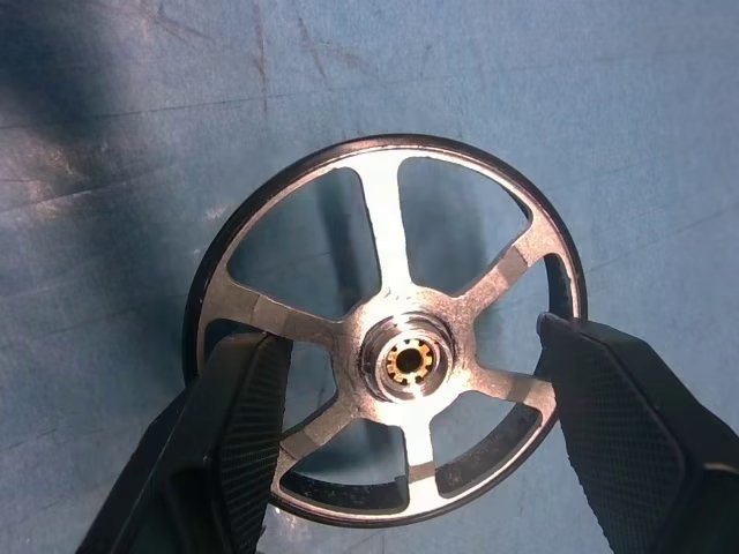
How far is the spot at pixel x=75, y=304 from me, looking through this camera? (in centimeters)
10.1 cm
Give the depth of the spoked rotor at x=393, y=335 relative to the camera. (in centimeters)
9.3 cm
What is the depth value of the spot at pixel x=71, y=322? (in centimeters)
10.1 cm
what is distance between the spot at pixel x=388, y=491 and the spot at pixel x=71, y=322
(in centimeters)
8.4 cm
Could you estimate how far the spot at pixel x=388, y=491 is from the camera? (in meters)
0.113 m
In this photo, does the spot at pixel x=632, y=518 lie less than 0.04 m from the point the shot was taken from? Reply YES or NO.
NO
